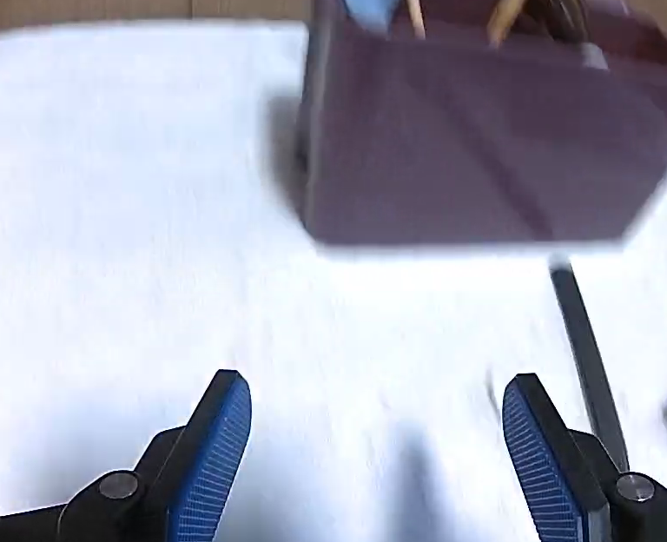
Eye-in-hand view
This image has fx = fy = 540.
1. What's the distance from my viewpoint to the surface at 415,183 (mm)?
About 202 mm
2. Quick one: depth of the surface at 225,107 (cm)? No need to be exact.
About 28 cm
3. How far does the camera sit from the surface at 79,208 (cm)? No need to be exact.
About 22 cm
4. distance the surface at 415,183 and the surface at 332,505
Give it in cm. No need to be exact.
About 12 cm
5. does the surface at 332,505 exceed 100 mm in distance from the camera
Yes
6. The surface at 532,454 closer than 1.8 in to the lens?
No
